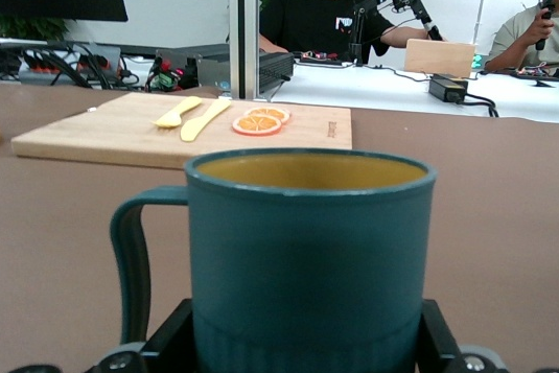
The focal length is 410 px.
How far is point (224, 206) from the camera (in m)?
0.099
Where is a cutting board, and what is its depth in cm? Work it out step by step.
Pixel: (118, 134)
Opposite edges: (54, 123), (351, 145)
Span in the image = √((351 − 54)² + (145 − 123)²) = 298 px
Physical span ≈ 32.6 cm
Distance = focal length × physical span ÷ span in the image = 410 × 32.6 ÷ 298 = 44.9 cm
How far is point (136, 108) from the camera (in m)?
0.523
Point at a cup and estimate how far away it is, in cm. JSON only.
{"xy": [308, 238], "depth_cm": 9.6}
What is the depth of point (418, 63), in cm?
121.5
